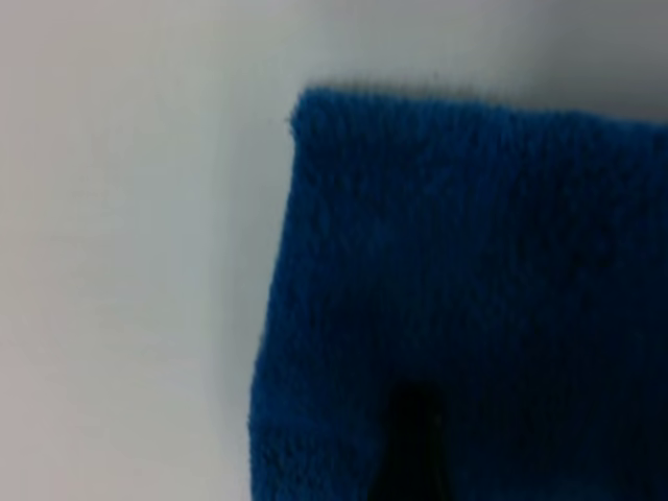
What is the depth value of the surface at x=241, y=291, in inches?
Around 5.4in

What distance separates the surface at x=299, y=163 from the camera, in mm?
Around 123mm

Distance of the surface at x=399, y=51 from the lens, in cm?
Around 12.0cm

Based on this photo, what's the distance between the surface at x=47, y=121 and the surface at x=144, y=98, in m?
Around 0.020m

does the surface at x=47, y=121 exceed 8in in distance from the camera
No

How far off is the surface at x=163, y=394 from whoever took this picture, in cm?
Around 14.4cm

